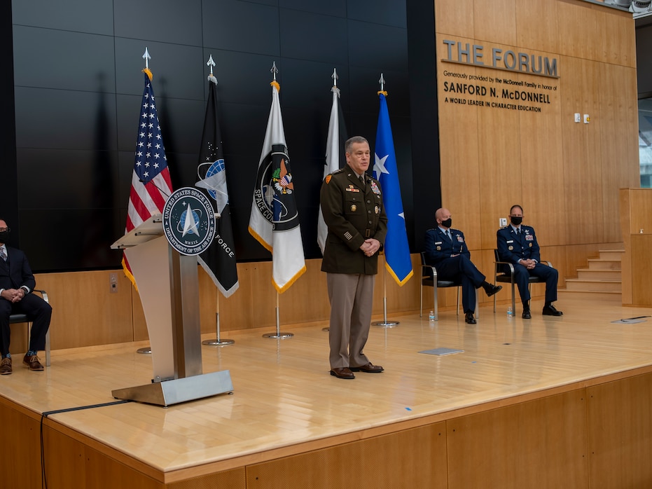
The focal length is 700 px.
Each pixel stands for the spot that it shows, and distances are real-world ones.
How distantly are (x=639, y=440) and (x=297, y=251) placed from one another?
3.38 meters

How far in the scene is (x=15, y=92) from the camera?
19.0ft

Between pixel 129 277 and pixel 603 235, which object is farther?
pixel 603 235

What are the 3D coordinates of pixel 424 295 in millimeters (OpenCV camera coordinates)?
(1154, 594, 8191)

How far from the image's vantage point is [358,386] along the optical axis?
161 inches

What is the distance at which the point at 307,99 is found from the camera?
733 cm

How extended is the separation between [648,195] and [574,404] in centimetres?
561

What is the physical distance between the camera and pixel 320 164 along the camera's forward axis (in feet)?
24.2

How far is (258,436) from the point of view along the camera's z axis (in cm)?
302

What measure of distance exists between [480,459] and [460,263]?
3893mm

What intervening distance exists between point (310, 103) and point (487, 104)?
110 inches

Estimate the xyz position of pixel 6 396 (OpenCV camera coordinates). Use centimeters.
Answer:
(-187, 89, 407)

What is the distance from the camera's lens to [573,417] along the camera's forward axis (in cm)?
385

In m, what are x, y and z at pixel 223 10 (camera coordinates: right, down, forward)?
(-1.00, -2.30, 6.85)

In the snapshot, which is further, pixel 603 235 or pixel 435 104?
pixel 603 235

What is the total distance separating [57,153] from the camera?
595 cm

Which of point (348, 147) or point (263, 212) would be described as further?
point (263, 212)

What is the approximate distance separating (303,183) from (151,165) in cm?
178

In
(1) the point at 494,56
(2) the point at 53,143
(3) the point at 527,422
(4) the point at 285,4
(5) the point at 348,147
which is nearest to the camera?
(3) the point at 527,422

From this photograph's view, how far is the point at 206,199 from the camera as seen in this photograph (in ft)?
12.0

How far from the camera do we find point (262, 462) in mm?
2808

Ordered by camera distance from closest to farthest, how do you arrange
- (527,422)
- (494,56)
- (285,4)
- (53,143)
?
1. (527,422)
2. (53,143)
3. (285,4)
4. (494,56)

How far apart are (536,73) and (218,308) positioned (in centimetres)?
566
